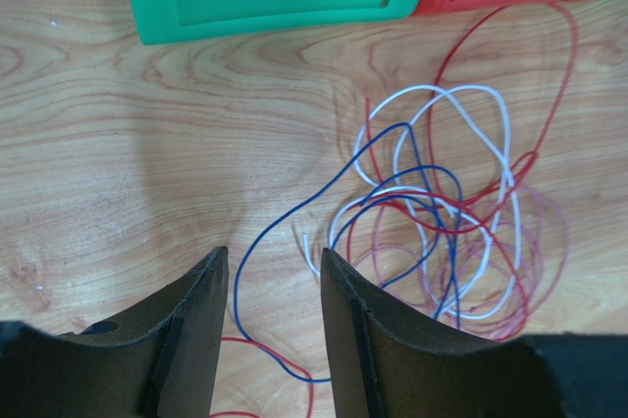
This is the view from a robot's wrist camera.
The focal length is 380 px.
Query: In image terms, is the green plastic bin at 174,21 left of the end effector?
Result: Yes
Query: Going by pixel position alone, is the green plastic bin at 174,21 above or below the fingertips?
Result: Above
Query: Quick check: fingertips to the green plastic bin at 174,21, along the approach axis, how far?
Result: 6.2 cm
